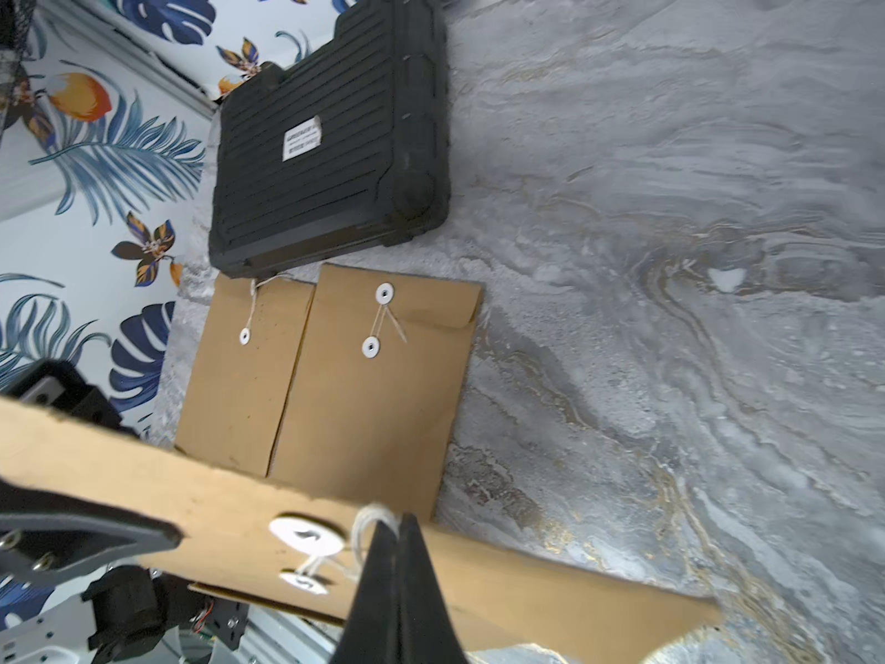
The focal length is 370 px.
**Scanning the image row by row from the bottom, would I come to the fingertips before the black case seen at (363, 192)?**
Yes

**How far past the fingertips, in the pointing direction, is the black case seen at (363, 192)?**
14.0 in

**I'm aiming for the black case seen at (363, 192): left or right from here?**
Left

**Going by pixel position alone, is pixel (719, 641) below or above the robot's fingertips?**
Below

